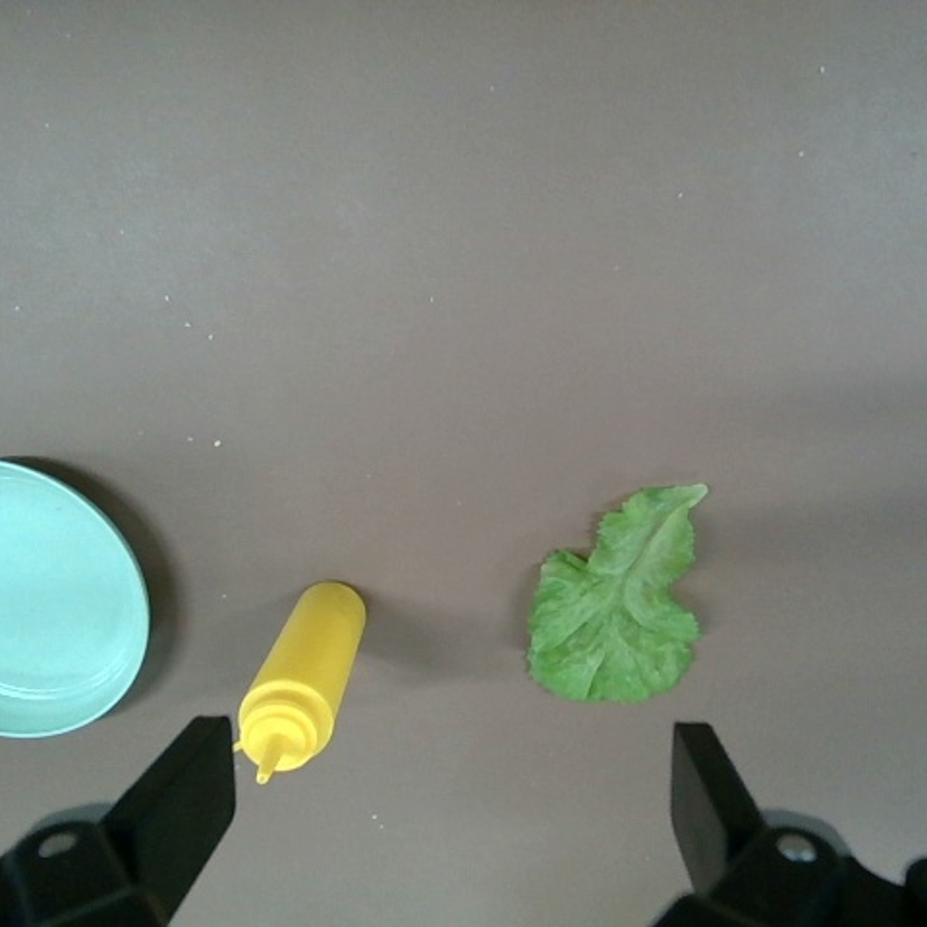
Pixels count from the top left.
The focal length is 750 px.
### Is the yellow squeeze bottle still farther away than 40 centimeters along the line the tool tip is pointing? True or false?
false

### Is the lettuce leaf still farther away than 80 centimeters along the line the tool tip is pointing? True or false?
false

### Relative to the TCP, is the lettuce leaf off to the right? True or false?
true

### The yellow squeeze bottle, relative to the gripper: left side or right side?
left

